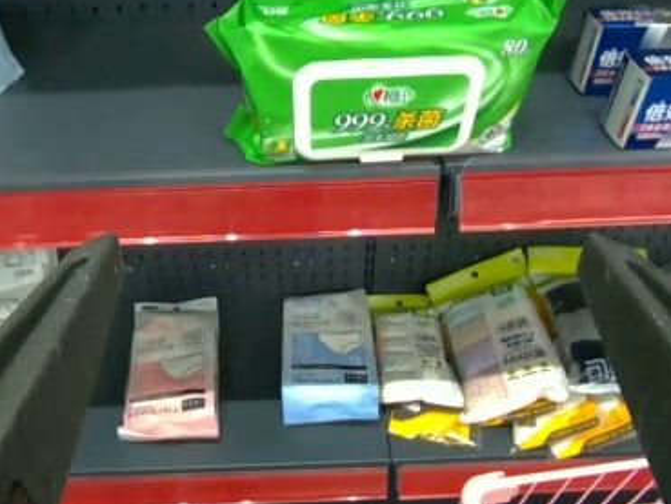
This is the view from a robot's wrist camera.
Estimate the distance from the camera to the point at <128, 219>. (Unit: inches) Answer: 15.4
Compared with the point at <588, 424>, is the point at <162, 51> closer to the camera? (yes/no) Answer: yes
How much is the distance from the point at <128, 219> to the point at <162, 51> in inches? Answer: 8.9
